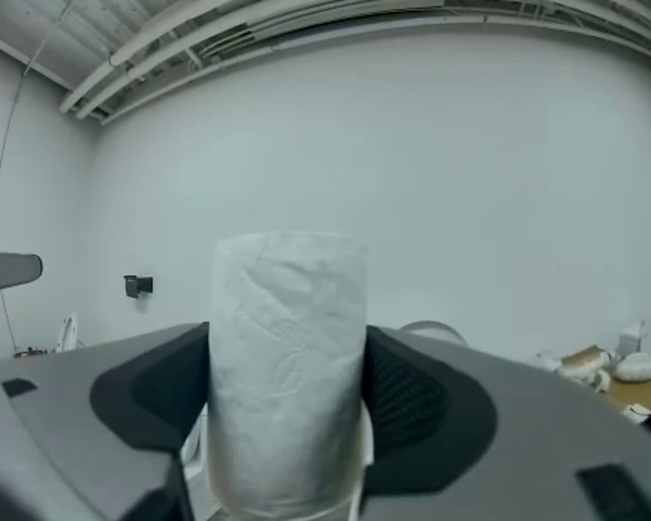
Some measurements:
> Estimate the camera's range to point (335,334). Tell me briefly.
Along the camera's viewing axis, point (335,334) is 84 millimetres out.
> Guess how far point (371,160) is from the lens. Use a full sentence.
As far as I can tell, point (371,160) is 976 millimetres from the camera.
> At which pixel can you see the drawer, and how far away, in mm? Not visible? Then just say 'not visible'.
not visible
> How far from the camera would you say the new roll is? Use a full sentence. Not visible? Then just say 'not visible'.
The new roll lies at roughly 78 millimetres from the camera.
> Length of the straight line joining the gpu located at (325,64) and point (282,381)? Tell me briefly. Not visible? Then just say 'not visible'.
not visible
